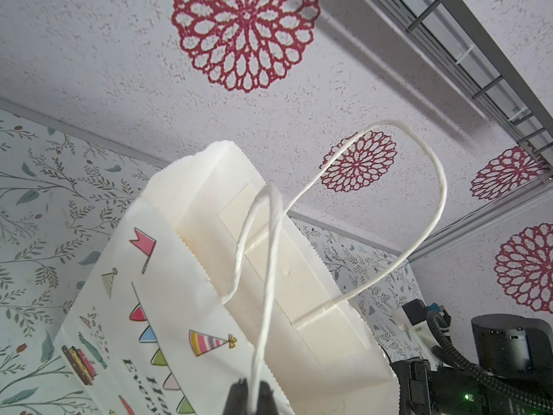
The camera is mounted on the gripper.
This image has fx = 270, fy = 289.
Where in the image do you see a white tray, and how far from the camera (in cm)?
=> No white tray in view.
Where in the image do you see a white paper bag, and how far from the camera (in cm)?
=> <177, 325>, 15.3 cm
